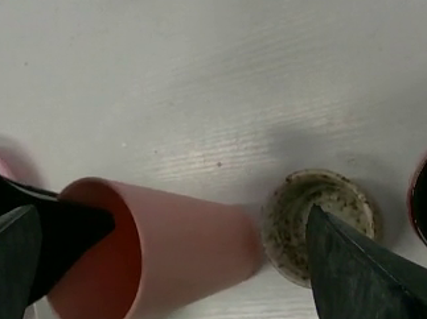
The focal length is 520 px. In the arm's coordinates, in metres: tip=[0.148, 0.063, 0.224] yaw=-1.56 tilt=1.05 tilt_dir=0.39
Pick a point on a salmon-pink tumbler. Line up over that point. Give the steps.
Salmon-pink tumbler: at (172, 245)
Going straight down, the gripper lands at: (371, 203)
Gap right in the picture ≈ -0.074 m
Gap up in the picture ≈ -0.020 m
Picture right, in the arm's axes = (cos(yaw), sin(yaw)) = (cos(-1.56), sin(-1.56)) = (0.011, -1.000)
Picture up, in the arm's axes = (-sin(yaw), cos(yaw)) = (1.000, 0.011)
Move = gap right * picture right + gap up * picture up = -0.074 * (0.011, -1.000) + (-0.020) * (1.000, 0.011) = (-0.021, 0.074) m
New position = tip + move = (0.148, 0.063) + (-0.021, 0.074) = (0.127, 0.137) m
Length of the move = sqrt((-0.021)^2 + 0.074^2) = 0.077 m
Already lined up (within 0.02 m)? 0.077 >= 0.02, so no
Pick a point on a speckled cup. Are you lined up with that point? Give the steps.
Speckled cup: at (288, 220)
Going straight down, the gripper lands at: (371, 203)
Gap right in the picture ≈ -0.050 m
Gap up in the picture ≈ -0.011 m
Picture right, in the arm's axes = (cos(yaw), sin(yaw)) = (cos(-1.56), sin(-1.56)) = (0.011, -1.000)
Picture up, in the arm's axes = (-sin(yaw), cos(yaw)) = (1.000, 0.011)
Move = gap right * picture right + gap up * picture up = -0.050 * (0.011, -1.000) + (-0.011) * (1.000, 0.011) = (-0.012, 0.050) m
New position = tip + move = (0.148, 0.063) + (-0.012, 0.050) = (0.136, 0.113) m
Length of the move = sqrt((-0.012)^2 + 0.050^2) = 0.051 m
Lined up (within 0.02 m)? 0.051 >= 0.02, so no
